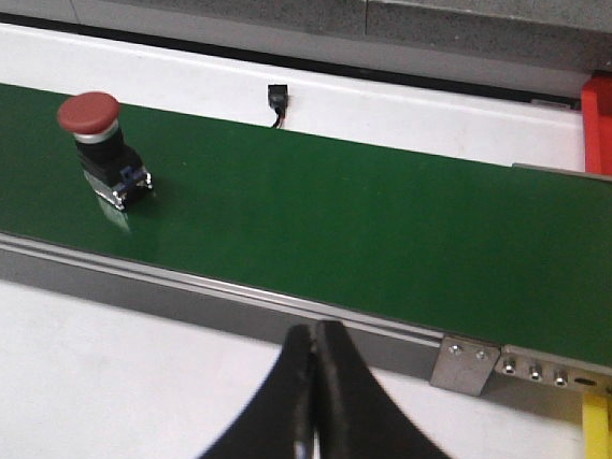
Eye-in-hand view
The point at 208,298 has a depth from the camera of 362 mm.
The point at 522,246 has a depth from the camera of 349 mm.
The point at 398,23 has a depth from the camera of 509 mm.
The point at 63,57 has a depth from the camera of 627 mm.
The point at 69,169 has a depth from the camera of 412 mm.
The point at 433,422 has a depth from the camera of 351 mm.
